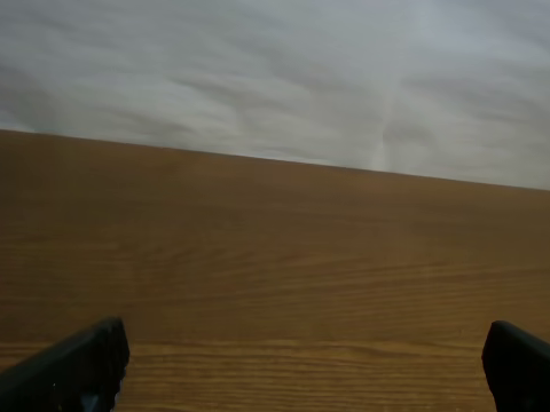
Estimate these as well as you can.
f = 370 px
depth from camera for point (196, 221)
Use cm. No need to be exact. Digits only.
45
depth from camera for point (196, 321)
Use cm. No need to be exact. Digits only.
32
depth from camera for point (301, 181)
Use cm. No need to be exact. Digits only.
59
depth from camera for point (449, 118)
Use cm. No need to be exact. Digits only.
63
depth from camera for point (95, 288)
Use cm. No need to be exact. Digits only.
34
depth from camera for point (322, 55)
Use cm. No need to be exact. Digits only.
57
